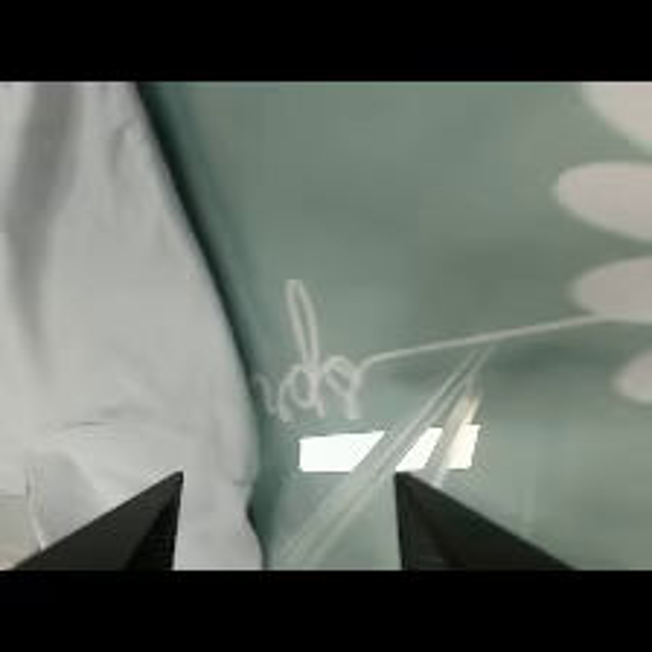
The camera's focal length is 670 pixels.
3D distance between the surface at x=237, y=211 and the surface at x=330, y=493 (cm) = 11.4
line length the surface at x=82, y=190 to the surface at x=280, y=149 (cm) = 9.7
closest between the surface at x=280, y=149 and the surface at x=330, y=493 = surface at x=280, y=149
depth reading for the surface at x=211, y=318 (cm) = 23.9
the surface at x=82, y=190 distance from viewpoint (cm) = 24.3
